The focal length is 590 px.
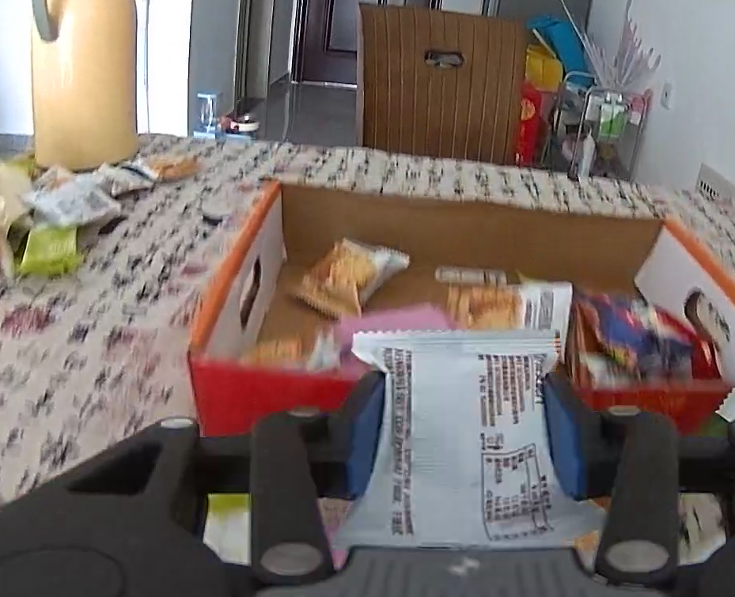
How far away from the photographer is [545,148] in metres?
1.990

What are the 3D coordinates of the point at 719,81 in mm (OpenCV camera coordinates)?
(995, -617, 1392)

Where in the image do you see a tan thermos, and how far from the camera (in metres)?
(81,32), 0.551 metres

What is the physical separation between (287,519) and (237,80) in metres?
3.685

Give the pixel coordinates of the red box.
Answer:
(267, 396)

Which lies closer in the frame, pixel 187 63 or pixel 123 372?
pixel 123 372

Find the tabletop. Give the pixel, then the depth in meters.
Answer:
[21,388], 0.316 meters

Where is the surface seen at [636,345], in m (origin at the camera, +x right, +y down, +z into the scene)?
(0.150, 0.029, 0.308)

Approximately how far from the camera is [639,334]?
31.6cm

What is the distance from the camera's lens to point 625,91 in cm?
213.6

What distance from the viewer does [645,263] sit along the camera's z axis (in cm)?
46.0

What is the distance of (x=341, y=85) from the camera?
4538mm

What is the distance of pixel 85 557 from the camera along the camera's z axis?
60 mm

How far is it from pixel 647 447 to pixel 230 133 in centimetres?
295.2

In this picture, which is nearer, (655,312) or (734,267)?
(655,312)

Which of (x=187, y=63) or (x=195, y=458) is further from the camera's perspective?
(x=187, y=63)

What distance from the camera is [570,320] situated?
36.9 cm

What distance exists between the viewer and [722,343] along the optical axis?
1.120ft

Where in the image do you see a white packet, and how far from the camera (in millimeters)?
(472, 428), 132 millimeters

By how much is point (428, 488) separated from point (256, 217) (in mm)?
283

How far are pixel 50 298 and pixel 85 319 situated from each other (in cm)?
4.4
